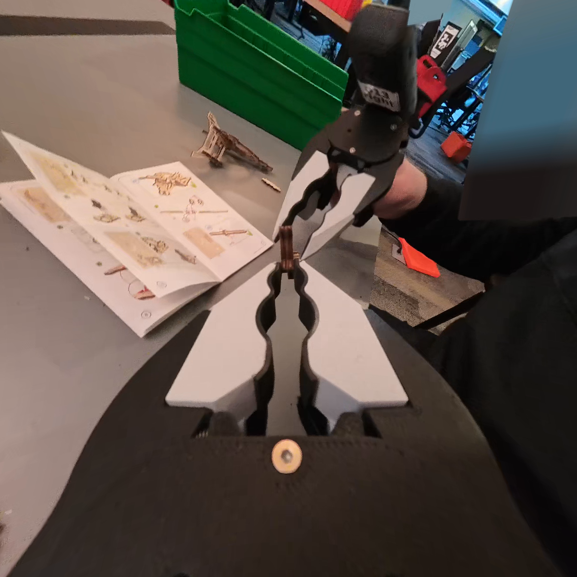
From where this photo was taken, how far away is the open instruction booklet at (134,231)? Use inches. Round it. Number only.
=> 8
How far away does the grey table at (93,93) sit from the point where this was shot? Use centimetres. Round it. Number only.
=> 32
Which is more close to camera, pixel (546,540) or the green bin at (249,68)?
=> pixel (546,540)
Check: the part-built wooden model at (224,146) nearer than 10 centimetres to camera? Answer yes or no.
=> no
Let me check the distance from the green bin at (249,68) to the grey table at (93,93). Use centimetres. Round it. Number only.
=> 22
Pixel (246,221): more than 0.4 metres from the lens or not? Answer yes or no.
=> no
